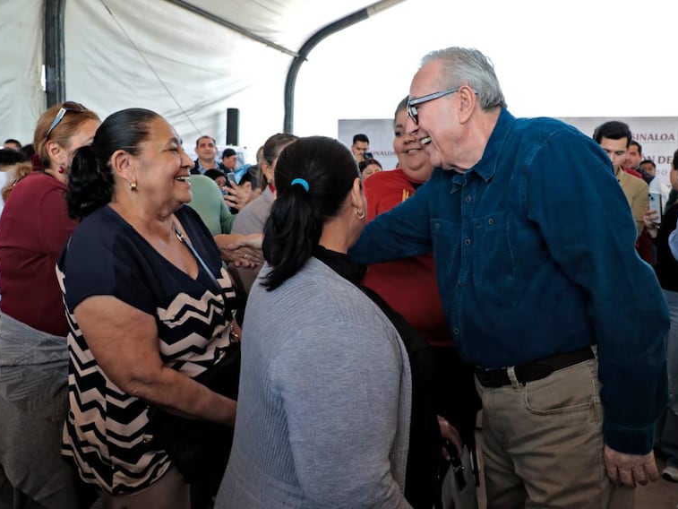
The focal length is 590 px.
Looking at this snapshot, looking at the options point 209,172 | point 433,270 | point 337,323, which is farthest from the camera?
point 209,172

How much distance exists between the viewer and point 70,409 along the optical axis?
173 cm

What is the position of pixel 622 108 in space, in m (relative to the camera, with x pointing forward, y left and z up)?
(10.92, -5.29, 2.72)

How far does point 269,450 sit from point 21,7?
19.3ft

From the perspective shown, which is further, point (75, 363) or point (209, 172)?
point (209, 172)

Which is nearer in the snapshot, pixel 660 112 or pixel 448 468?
pixel 448 468

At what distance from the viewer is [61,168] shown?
6.80ft

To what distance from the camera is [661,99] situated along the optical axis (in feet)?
35.0

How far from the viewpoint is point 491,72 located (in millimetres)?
1557

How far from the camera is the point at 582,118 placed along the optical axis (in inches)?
396

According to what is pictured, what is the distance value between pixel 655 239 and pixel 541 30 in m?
8.67

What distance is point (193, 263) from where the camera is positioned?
185cm

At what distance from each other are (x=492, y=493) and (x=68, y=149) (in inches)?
72.3

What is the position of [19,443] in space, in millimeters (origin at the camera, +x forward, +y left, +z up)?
(1860, 1005, -593)

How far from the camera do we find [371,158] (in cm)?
718

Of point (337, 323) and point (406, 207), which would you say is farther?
point (406, 207)

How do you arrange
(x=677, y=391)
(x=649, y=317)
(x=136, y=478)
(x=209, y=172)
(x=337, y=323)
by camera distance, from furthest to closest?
(x=209, y=172), (x=677, y=391), (x=136, y=478), (x=649, y=317), (x=337, y=323)

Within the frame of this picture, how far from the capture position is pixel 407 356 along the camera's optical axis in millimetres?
1210

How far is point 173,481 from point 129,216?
0.77m

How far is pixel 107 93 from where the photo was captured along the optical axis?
22.9 ft

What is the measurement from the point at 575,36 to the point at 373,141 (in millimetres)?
4251

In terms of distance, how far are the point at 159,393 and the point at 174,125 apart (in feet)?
24.5

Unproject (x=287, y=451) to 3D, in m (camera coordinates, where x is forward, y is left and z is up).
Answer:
(1.18, 0.10, -0.39)
